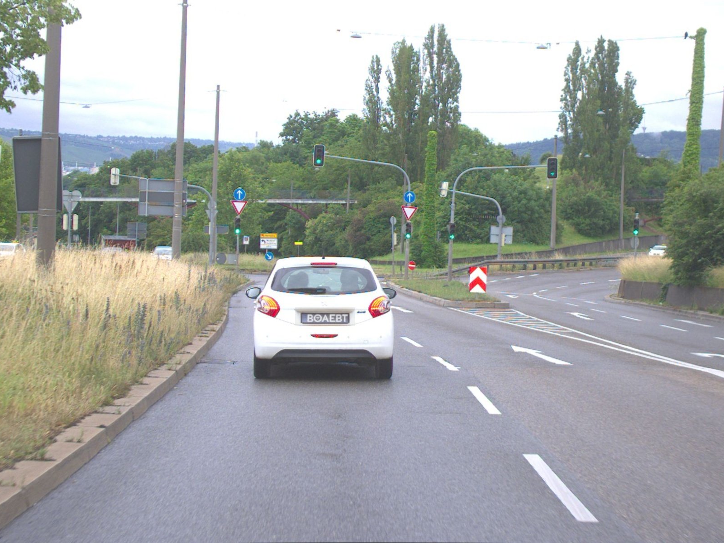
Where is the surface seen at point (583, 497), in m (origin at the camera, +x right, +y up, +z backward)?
(1.41, -1.44, -9.92)

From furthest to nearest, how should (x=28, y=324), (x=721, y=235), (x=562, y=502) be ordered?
(x=721, y=235), (x=28, y=324), (x=562, y=502)

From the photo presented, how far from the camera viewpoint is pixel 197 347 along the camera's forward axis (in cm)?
2237

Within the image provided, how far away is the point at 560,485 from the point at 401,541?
2.37m

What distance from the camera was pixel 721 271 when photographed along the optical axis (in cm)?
5337

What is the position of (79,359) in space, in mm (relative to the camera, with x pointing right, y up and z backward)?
(-2558, -799, -14068)

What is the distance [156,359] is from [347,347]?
2389mm

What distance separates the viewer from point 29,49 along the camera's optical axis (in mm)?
26395

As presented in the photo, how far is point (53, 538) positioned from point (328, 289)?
957 centimetres

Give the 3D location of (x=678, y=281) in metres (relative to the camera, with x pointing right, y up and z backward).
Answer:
(12.50, -0.39, -61.14)

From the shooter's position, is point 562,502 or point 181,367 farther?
point 181,367

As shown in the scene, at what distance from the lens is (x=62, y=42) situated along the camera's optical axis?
105 feet

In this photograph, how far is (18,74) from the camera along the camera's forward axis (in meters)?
26.0

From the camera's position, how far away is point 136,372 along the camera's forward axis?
15.3 meters

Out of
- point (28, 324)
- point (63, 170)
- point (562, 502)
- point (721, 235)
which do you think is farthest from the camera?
point (721, 235)

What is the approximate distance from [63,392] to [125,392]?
1253mm

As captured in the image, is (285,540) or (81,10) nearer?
(285,540)

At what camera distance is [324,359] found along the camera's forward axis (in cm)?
1738

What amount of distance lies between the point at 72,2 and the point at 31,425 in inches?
611

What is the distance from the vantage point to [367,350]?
1740 cm

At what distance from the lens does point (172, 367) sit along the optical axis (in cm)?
1844

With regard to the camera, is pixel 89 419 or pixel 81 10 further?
pixel 81 10

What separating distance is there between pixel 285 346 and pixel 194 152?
48.6m
